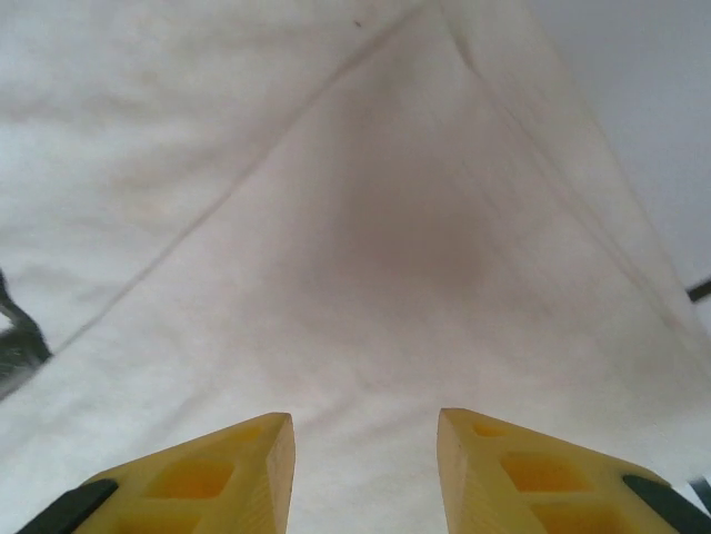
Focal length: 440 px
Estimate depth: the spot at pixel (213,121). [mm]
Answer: About 147 millimeters.
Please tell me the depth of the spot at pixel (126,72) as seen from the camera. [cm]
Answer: About 15.6 centimeters.
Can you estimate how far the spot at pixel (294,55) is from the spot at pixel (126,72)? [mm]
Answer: About 66 millimeters.
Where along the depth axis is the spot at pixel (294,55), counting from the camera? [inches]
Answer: About 5.4 inches.
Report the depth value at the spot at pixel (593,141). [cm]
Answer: About 11.5 centimeters.
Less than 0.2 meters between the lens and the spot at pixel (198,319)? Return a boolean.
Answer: True
